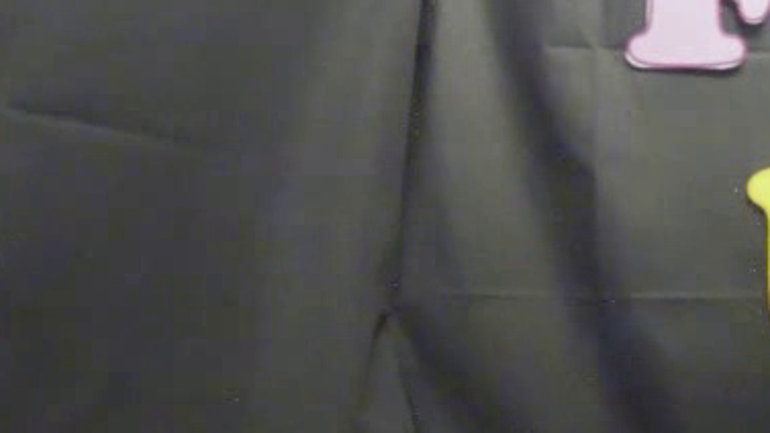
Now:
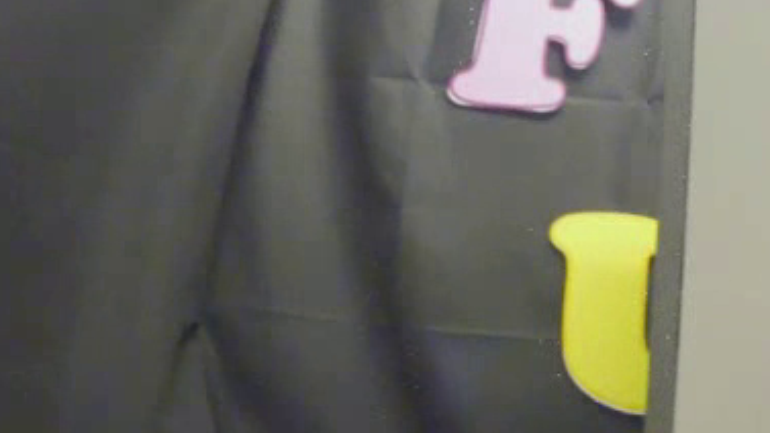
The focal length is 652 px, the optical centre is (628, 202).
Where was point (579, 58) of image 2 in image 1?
[753, 13]
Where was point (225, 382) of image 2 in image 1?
[423, 370]
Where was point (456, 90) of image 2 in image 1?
[634, 54]
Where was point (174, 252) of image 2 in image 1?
[361, 239]
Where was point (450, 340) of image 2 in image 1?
[659, 307]
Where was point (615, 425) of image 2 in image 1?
out of view
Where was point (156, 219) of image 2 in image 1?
[339, 207]
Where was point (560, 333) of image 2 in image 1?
[768, 291]
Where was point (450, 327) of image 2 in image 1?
[658, 295]
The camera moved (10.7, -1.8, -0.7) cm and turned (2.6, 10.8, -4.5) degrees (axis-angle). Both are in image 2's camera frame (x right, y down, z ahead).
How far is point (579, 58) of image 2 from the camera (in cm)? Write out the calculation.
Match in image 1: (753, 13)
Lens distortion: too large to triangulate
Depth ≈ 98.1 cm
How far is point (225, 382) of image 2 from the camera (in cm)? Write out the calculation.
Match in image 1: (423, 370)
Lens distortion: too large to triangulate
Depth ≈ 71.0 cm
